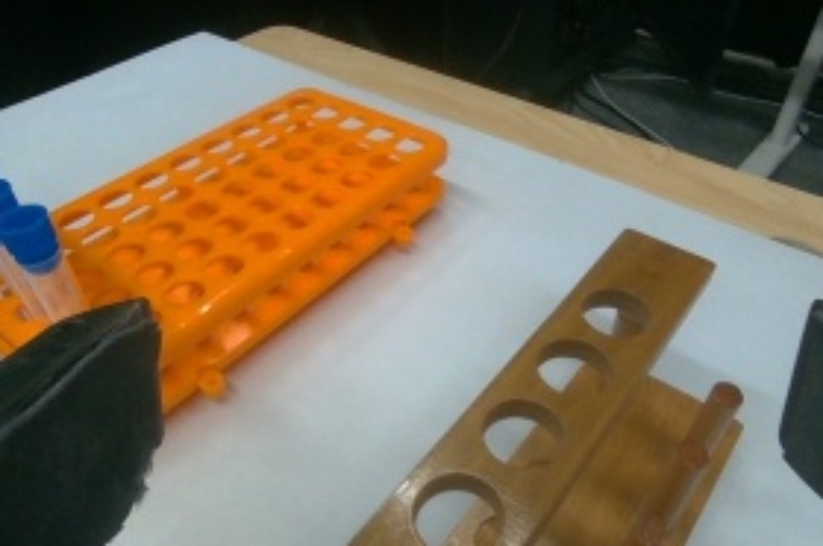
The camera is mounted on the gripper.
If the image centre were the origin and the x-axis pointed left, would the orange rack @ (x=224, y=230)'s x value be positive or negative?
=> positive
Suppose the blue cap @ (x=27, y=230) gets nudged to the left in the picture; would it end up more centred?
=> no
